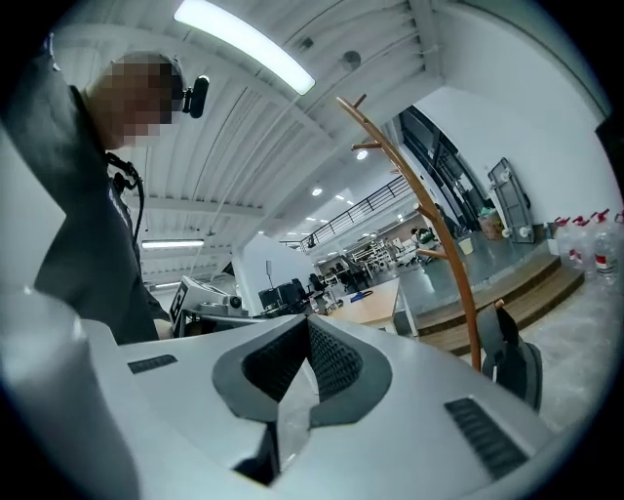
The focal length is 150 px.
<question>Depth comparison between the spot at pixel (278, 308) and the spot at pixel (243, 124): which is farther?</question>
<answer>The spot at pixel (278, 308)</answer>
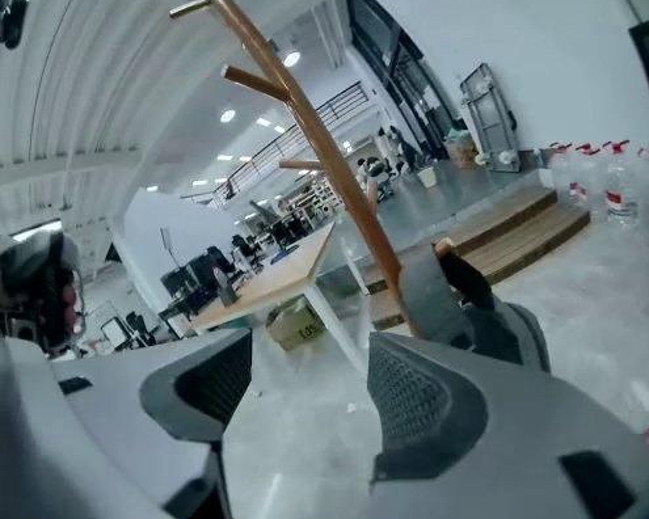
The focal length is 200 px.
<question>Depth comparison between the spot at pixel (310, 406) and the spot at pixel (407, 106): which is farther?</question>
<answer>The spot at pixel (407, 106)</answer>
